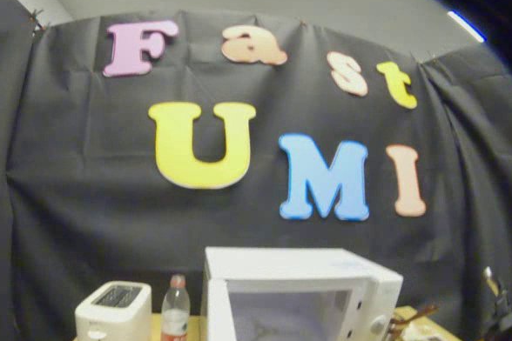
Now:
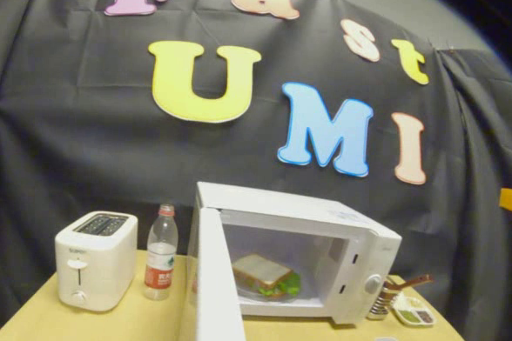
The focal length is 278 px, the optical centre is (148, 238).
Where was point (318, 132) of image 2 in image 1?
[317, 182]
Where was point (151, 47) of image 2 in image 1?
[151, 111]
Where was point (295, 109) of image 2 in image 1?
[293, 162]
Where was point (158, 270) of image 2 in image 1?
[172, 335]
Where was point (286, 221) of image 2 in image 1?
[290, 282]
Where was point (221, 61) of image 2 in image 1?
[218, 121]
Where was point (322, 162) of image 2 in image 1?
[323, 212]
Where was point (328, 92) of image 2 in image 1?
[322, 138]
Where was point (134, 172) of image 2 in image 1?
[144, 240]
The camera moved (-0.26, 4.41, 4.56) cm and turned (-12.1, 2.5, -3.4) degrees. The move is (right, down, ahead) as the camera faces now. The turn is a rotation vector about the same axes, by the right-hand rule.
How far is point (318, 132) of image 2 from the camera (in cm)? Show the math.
Match in image 1: (317, 182)
Lens distortion: too large to triangulate
Depth: about 73.9 cm
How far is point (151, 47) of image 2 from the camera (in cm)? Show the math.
Match in image 1: (151, 111)
Lens distortion: too large to triangulate
Depth: about 68.6 cm
